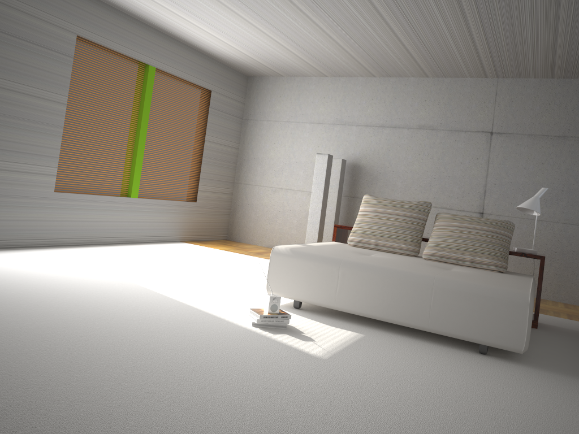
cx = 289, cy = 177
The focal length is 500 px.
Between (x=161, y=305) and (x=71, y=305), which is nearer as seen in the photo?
(x=71, y=305)

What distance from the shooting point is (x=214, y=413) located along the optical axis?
220 cm

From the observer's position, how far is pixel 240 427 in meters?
2.10

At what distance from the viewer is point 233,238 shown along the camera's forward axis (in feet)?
30.8

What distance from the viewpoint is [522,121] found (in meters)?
7.34

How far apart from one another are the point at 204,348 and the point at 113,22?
16.4ft

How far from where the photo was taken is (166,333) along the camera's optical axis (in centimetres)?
324

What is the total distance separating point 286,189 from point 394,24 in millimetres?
3916

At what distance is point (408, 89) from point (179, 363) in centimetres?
645

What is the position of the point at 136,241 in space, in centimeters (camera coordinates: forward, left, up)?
(734, 225, -95)

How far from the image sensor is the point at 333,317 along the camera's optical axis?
14.0ft

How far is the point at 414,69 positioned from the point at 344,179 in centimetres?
212

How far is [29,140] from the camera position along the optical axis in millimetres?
5676

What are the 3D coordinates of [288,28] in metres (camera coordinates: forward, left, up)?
(6.51, 0.01, 1.94)

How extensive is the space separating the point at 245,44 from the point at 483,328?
17.5 ft

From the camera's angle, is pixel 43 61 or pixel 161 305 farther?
pixel 43 61

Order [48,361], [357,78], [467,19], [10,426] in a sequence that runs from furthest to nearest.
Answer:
[357,78] → [467,19] → [48,361] → [10,426]

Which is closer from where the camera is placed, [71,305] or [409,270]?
[71,305]

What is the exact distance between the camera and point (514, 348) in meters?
3.56

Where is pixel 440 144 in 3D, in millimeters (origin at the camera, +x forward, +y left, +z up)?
(7831, -2361, 512)

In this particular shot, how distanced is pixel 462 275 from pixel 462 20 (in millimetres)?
2923

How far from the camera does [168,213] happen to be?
791cm

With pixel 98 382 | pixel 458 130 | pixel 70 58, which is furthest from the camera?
pixel 458 130
